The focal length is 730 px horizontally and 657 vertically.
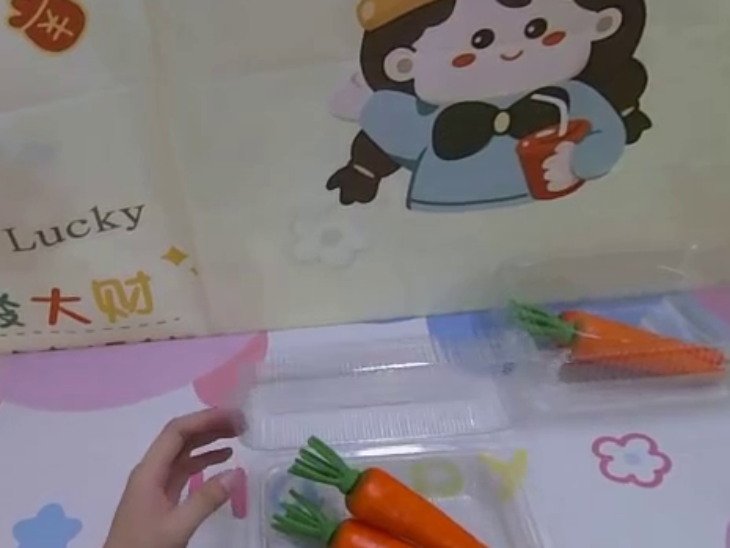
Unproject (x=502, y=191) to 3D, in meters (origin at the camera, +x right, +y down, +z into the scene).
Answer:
(0.126, -0.086, 0.716)

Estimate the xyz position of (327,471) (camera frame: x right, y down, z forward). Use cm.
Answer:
(-3.1, 17.4, 58.0)

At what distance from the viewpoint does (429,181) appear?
0.700 m

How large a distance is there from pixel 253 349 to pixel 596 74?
428mm

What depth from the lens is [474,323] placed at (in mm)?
793

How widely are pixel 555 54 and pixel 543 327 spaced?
0.268 m

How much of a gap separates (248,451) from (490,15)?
43.9cm

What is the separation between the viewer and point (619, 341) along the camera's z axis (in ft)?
2.335

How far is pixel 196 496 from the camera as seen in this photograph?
0.488 metres

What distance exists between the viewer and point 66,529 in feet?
1.998

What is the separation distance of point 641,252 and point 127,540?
22.40 inches

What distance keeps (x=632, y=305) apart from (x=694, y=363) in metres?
0.103

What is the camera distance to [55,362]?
759 mm

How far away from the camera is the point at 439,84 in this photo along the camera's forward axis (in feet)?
2.067

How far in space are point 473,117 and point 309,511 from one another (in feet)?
1.310

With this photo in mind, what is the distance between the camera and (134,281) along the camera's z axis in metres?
0.718

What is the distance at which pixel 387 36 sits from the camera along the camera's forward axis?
0.596m

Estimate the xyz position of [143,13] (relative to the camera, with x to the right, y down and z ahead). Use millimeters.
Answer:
(-171, -226, 545)
